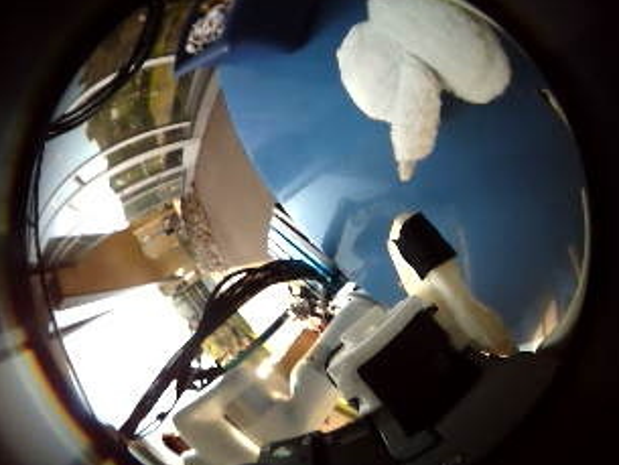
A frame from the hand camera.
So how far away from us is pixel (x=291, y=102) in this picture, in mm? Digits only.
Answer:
152
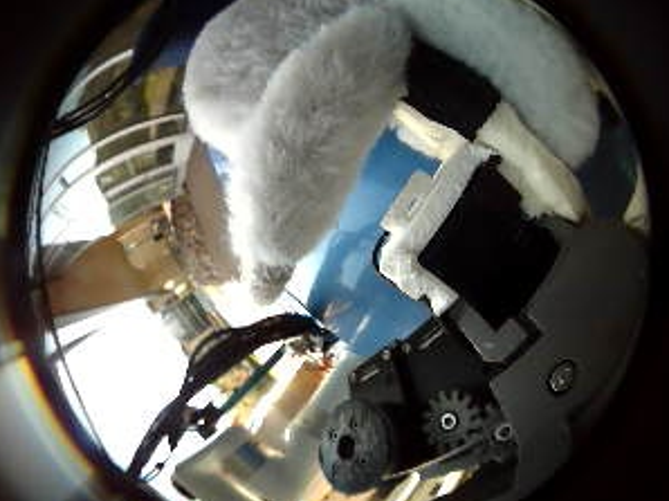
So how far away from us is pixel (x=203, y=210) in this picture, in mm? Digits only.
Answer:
2513
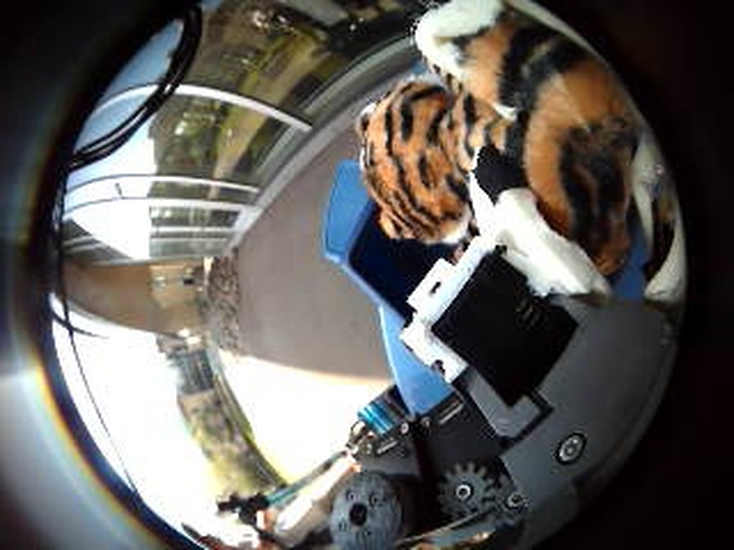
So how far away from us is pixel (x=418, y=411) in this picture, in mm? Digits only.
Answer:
262
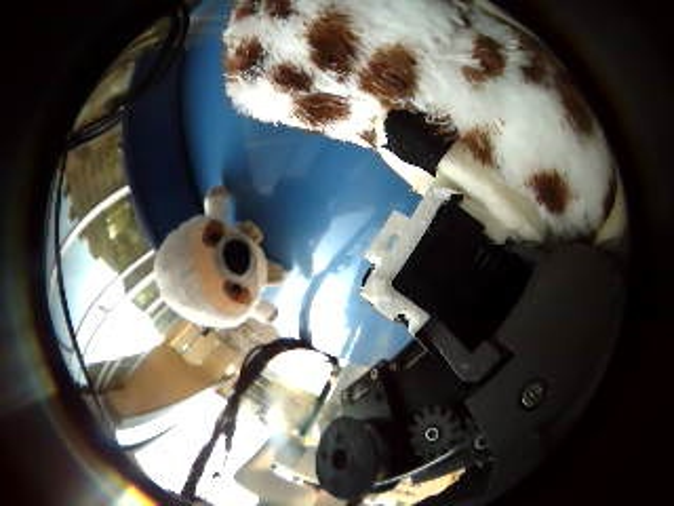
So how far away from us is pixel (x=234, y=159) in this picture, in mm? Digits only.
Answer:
129
